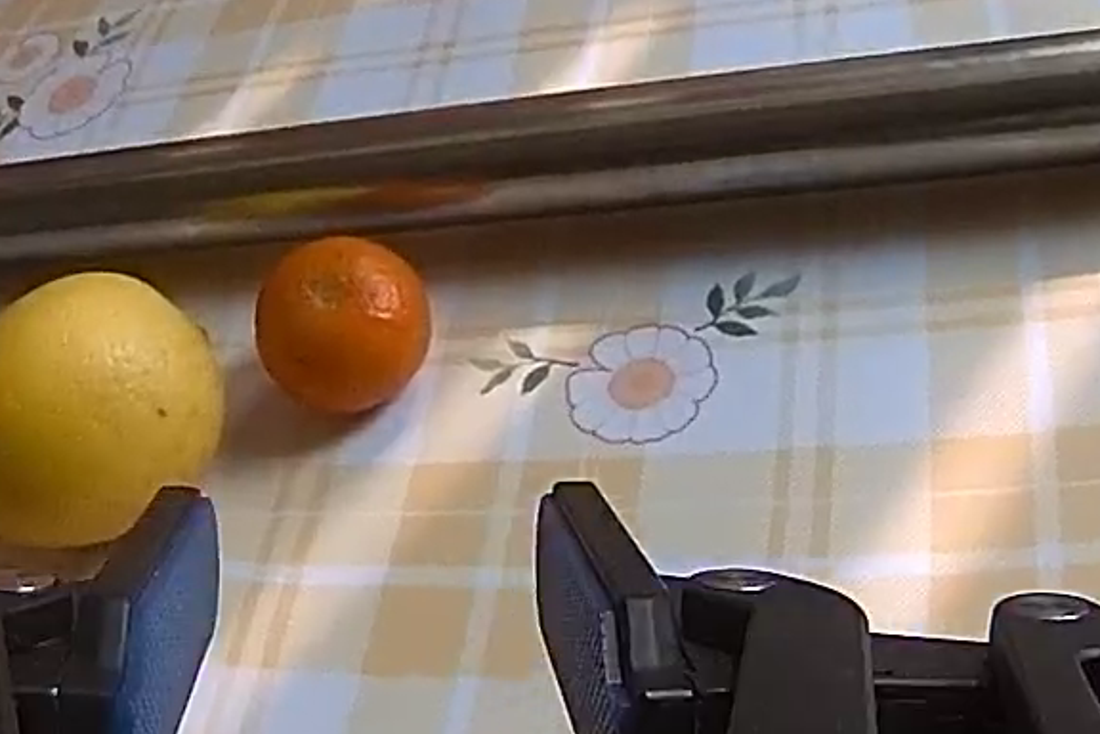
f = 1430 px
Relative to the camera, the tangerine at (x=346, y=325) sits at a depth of 29.1 centimetres.
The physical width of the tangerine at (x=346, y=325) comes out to 3.7 centimetres.
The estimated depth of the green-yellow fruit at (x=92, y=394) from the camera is 27.6 centimetres.
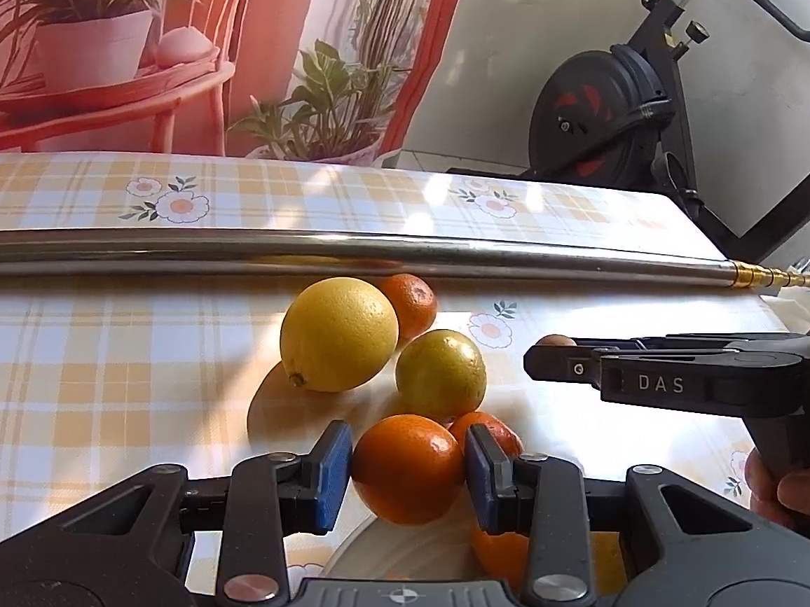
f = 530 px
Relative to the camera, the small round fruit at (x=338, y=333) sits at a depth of 23.7 centimetres.
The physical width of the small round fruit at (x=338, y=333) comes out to 5.6 centimetres.
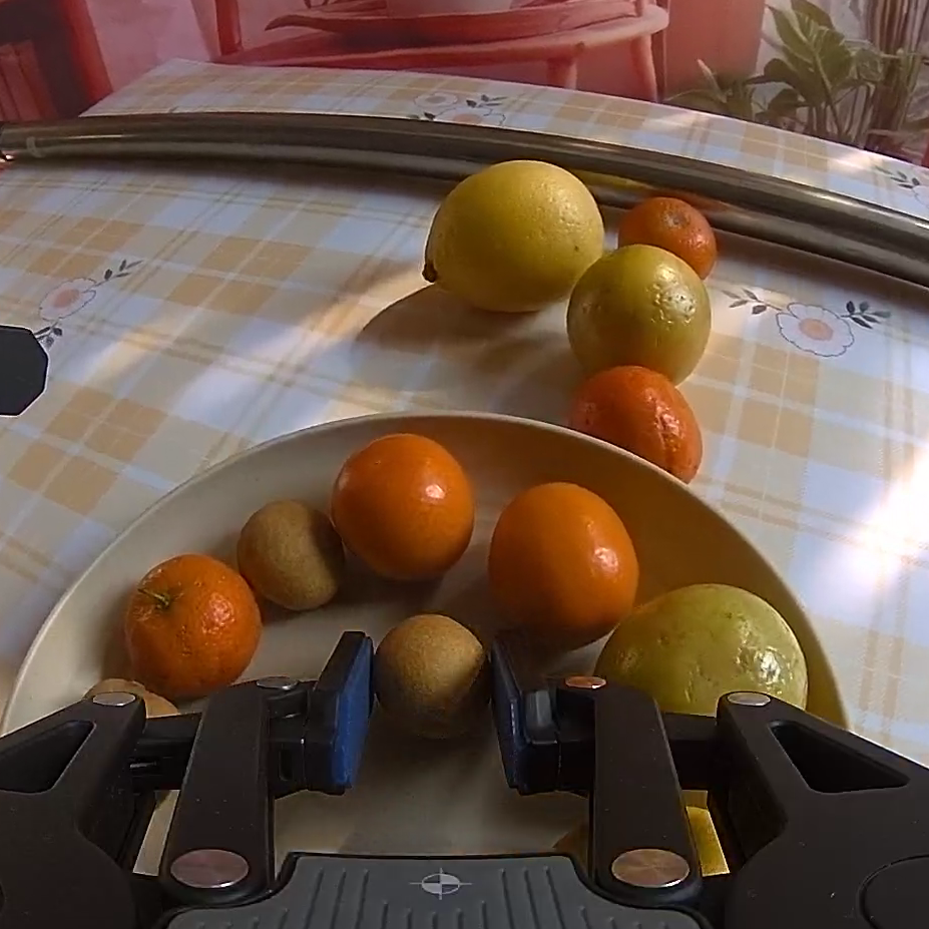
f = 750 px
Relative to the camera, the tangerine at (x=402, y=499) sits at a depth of 17.4 centimetres.
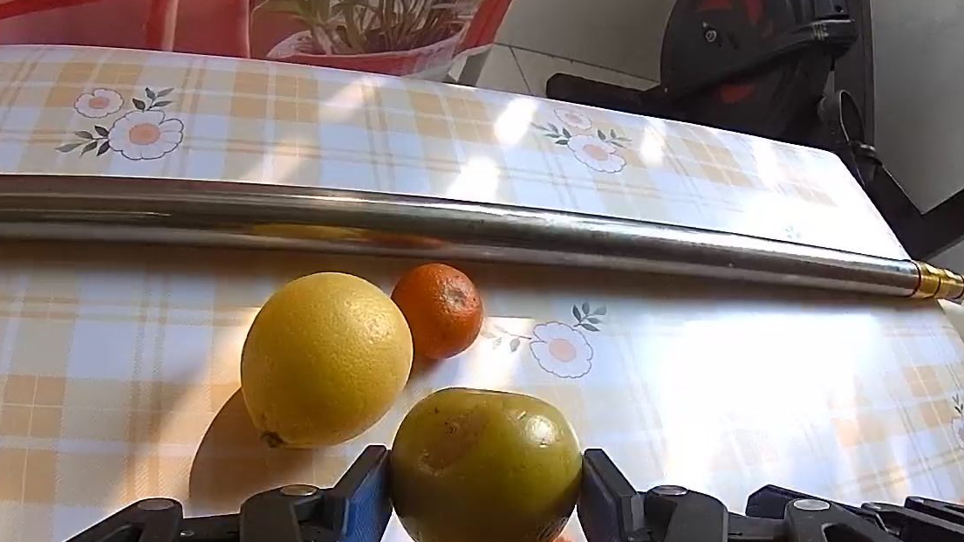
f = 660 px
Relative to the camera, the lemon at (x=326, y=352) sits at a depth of 19.5 centimetres.
